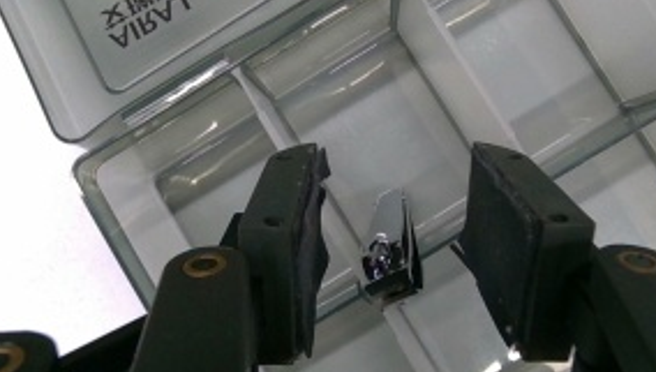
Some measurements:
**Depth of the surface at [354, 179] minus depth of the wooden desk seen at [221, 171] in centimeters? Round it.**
Not in frame

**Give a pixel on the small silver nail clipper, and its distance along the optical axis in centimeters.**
[389, 250], 12 centimetres

